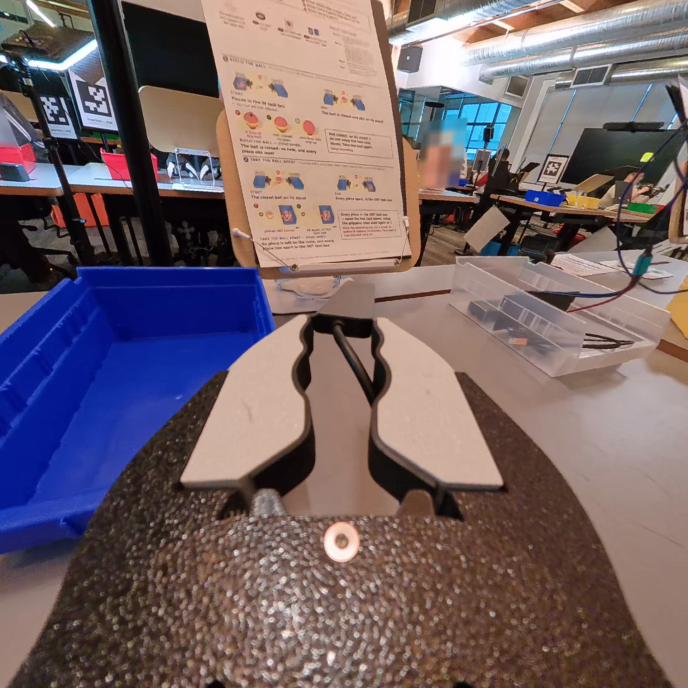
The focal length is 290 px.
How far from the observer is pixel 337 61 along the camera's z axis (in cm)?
45.5

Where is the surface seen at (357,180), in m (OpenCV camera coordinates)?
(0.022, -0.271, 0.476)

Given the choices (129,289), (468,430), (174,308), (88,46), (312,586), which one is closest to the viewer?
(312,586)

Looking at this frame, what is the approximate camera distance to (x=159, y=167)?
1573 mm

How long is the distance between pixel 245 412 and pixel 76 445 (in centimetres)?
30.1

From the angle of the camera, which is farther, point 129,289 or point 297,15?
point 297,15

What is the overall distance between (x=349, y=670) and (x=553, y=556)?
39 millimetres

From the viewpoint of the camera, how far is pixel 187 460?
66 mm

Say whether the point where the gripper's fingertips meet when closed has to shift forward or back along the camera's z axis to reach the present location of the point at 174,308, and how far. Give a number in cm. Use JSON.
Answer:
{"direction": "forward", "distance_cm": 26.3}

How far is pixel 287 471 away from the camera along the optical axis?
6.9cm

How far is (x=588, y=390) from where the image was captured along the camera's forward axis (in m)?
0.436

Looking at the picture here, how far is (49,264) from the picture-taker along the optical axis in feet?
5.954

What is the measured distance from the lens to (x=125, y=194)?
1.269 metres

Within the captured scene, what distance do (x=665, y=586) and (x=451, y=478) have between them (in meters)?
0.327

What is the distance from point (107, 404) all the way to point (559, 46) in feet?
24.723

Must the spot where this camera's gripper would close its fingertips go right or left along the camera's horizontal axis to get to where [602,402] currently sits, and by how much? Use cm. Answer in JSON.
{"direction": "right", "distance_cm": 37.2}

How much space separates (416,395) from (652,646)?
29.3 centimetres

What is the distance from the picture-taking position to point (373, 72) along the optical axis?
0.486 meters

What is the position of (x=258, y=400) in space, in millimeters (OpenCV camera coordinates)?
(-24, 16, 82)

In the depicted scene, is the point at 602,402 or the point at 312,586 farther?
the point at 602,402

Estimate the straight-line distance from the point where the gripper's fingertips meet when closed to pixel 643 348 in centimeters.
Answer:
57.8

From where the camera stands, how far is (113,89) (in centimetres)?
55.5

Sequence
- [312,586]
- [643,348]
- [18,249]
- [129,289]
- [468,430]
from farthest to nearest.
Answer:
[18,249] → [643,348] → [129,289] → [468,430] → [312,586]

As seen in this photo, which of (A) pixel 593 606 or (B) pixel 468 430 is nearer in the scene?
(A) pixel 593 606

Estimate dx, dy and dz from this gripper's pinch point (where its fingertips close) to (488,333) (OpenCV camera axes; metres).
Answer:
(0.277, -0.009, 0.410)

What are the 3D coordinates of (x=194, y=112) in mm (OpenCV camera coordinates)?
(-652, -1010, 1258)

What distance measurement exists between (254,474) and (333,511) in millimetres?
218
